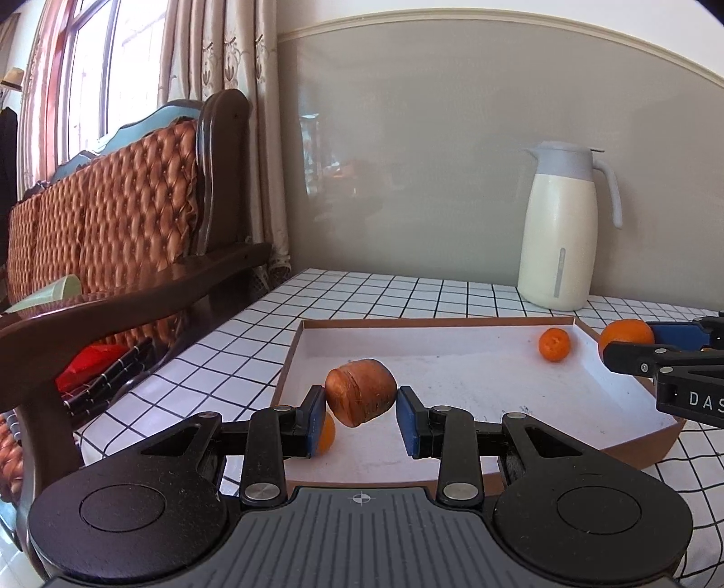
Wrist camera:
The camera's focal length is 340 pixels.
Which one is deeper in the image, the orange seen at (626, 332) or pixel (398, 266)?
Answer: Probably pixel (398, 266).
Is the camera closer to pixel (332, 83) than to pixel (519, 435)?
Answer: no
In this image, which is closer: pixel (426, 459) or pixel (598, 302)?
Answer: Pretty sure it's pixel (426, 459).
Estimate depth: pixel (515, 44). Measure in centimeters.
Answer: Approximately 44.5 cm.
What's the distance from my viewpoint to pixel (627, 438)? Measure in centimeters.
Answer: About 21.7 cm.
